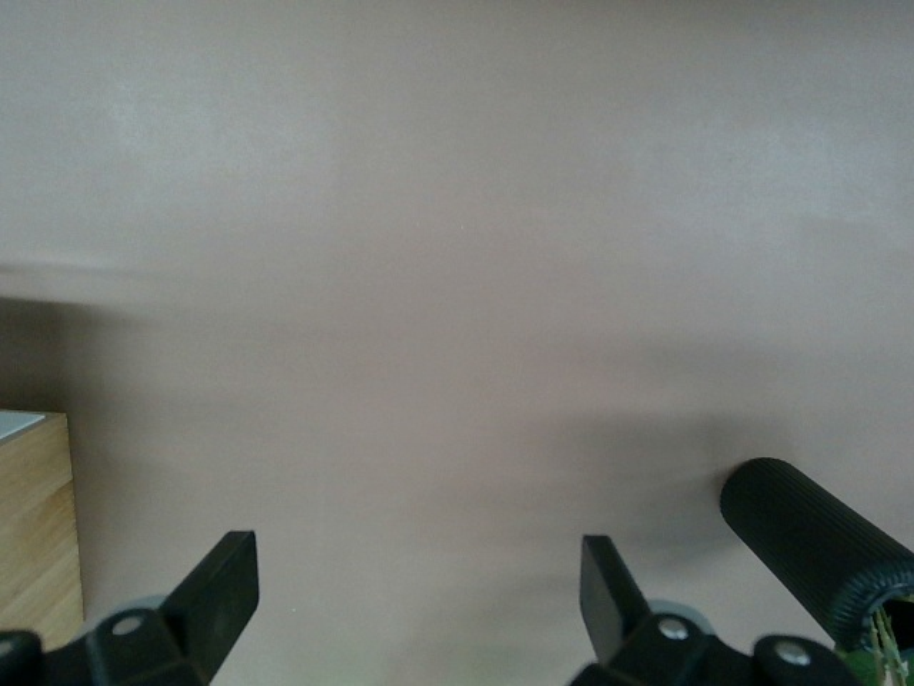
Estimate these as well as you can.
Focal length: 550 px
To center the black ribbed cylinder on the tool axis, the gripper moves three hundred nineteen millimetres to the right and one hundred forty-eight millimetres down.
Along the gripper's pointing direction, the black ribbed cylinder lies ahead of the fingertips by two hundred sixty millimetres.
